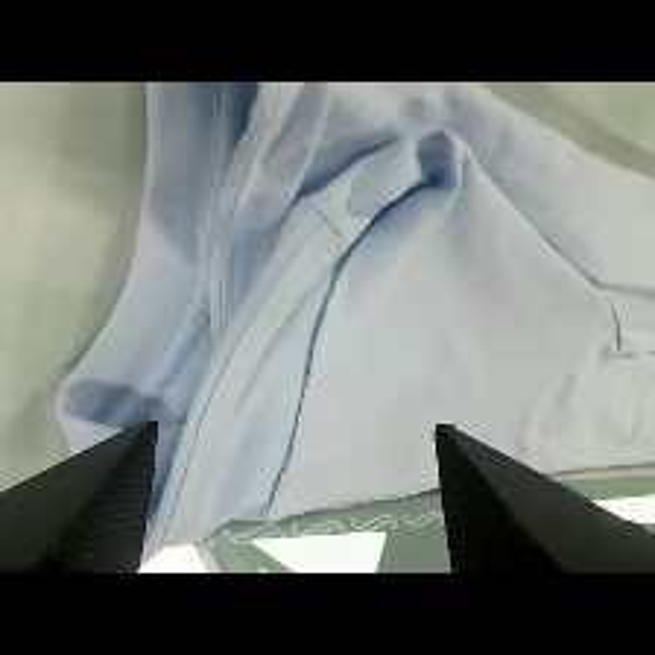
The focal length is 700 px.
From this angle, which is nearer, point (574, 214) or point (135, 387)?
point (135, 387)

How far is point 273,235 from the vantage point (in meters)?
0.25

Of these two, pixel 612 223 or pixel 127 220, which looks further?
pixel 612 223

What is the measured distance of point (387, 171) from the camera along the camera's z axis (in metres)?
0.27

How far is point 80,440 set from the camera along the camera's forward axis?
0.775ft

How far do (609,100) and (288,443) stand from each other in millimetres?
220

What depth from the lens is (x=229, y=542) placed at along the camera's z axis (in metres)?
0.30

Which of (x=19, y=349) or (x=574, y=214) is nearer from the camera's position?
(x=19, y=349)

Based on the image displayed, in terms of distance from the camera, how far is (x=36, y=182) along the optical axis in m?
0.20

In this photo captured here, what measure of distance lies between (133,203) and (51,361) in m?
0.06

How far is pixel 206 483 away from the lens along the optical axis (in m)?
0.28

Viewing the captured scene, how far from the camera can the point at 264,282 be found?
0.828 ft

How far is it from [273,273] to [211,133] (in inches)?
2.13

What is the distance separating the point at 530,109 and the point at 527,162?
22 mm

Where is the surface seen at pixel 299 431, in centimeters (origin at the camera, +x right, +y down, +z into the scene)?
(-0.2, 3.9, 29.5)

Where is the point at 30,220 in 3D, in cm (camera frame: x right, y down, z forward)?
(-8.1, -3.5, 20.6)

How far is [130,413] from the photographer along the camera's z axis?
245mm

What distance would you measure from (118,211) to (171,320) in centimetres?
4.1

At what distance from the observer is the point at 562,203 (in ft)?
1.09

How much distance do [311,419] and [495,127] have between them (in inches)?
5.64

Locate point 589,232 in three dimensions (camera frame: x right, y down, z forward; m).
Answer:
(0.141, -0.053, 0.348)
